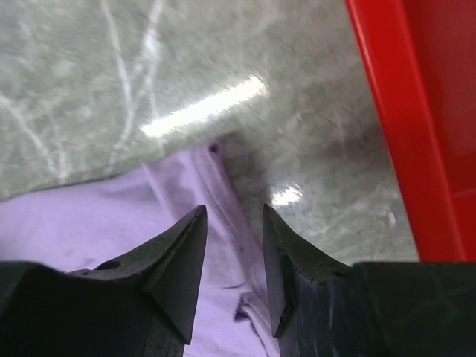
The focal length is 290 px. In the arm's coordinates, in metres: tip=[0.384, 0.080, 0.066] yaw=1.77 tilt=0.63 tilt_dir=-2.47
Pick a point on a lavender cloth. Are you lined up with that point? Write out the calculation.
Lavender cloth: pixel (75, 227)
Spot straight below the gripper: (261, 181)
Error right in the picture: about -0.167 m
Error up in the picture: about -0.057 m
Picture right, in the arm's axes = (cos(yaw), sin(yaw)) = (cos(1.77), sin(1.77)) = (-0.198, 0.980)
Picture up, in the arm's axes = (-sin(yaw), cos(yaw)) = (-0.980, -0.198)
Move = error right * picture right + error up * picture up = -0.167 * (-0.198, 0.980) + (-0.057) * (-0.980, -0.198) = (0.089, -0.152) m
New position = tip + move = (0.384, 0.080) + (0.089, -0.152) = (0.473, -0.072) m
Length of the move = sqrt(0.089^2 + (-0.152)^2) = 0.176 m
Lined up (within 0.02 m)? 0.176 >= 0.02, so no
